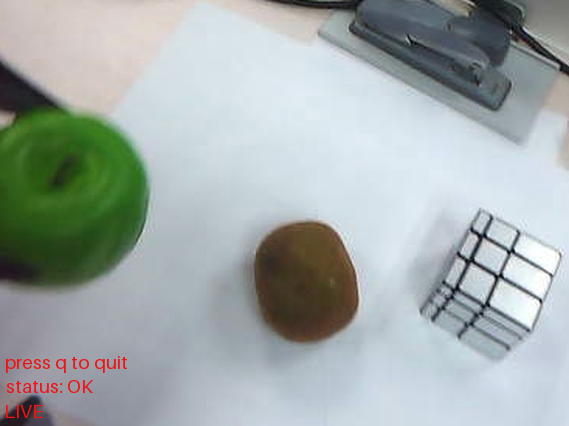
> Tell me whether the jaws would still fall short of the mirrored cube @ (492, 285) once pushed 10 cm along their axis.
yes
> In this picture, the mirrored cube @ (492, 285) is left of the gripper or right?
right
